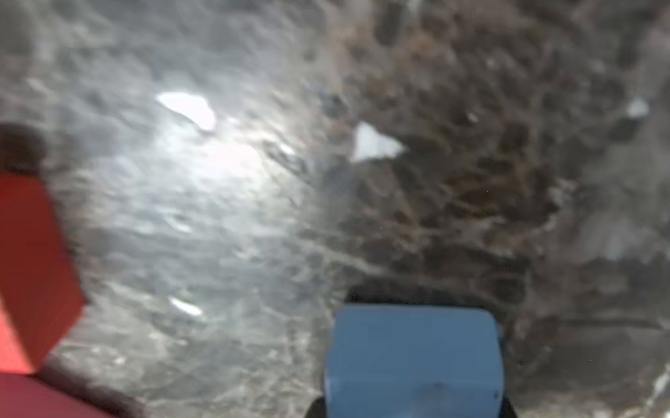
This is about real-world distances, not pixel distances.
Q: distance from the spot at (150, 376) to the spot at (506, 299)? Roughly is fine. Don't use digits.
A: Seventy-seven millimetres.
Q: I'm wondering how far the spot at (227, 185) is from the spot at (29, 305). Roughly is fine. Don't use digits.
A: Thirty-eight millimetres.
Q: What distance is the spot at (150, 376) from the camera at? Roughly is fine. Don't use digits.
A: One hundred seven millimetres.
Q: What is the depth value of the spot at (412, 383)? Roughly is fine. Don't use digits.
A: Seventy-four millimetres.
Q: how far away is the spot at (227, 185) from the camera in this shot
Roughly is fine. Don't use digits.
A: Seventy-seven millimetres.
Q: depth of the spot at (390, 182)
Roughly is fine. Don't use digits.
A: Seventy-one millimetres.
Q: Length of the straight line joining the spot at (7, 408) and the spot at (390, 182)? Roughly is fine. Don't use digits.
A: Ninety-four millimetres.
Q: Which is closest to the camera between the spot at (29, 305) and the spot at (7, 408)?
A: The spot at (29, 305).
